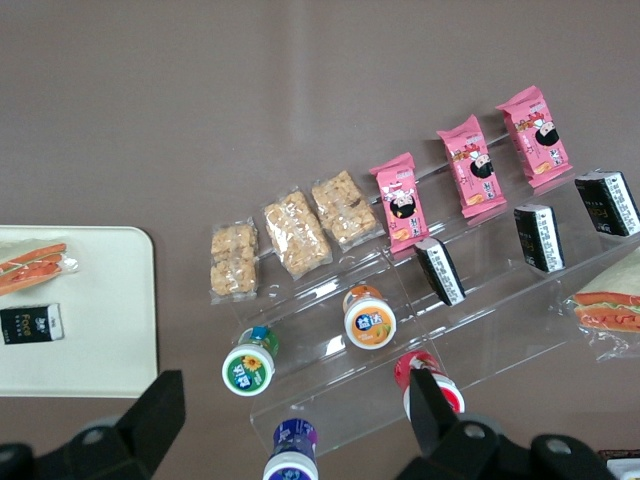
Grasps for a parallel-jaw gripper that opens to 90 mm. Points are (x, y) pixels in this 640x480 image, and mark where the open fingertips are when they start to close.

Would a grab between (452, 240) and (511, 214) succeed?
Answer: No

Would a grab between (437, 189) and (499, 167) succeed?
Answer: Yes

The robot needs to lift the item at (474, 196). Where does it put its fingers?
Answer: [[437, 184], [495, 164]]

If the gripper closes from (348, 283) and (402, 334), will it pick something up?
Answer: Yes

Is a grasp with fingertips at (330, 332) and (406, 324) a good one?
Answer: Yes

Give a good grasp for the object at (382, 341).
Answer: [[336, 327], [398, 305]]

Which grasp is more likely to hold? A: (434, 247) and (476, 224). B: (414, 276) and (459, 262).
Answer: B

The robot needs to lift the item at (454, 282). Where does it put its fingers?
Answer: [[417, 279], [456, 261]]

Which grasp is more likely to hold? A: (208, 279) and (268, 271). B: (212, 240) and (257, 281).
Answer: A

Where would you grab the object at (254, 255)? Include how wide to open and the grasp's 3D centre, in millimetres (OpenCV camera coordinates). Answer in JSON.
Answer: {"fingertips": [[205, 264], [265, 257]], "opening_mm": 86, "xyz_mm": [-127, 29, 550]}

